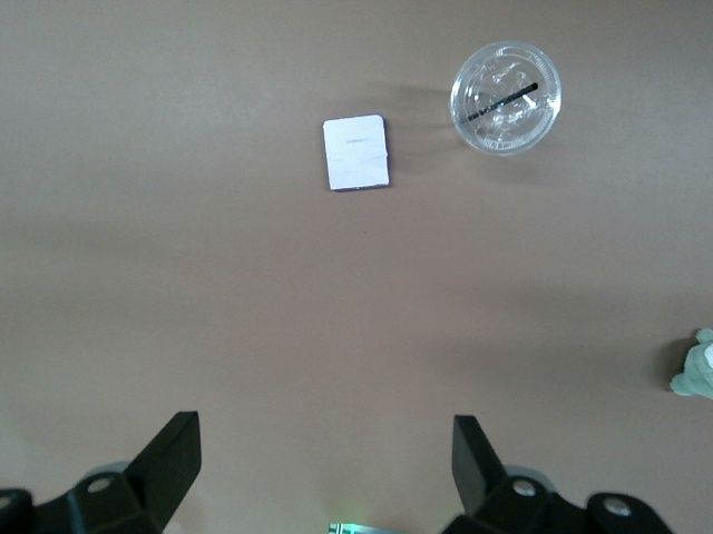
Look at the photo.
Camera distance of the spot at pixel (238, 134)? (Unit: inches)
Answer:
Approx. 22 inches
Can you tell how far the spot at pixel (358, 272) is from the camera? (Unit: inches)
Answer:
Approx. 23 inches
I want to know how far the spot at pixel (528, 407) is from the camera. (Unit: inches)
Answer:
Approx. 24 inches
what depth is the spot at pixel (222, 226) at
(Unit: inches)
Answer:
Approx. 23 inches
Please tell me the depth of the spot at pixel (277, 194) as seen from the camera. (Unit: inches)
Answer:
Approx. 22 inches
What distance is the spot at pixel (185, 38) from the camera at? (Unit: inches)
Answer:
Approx. 21 inches
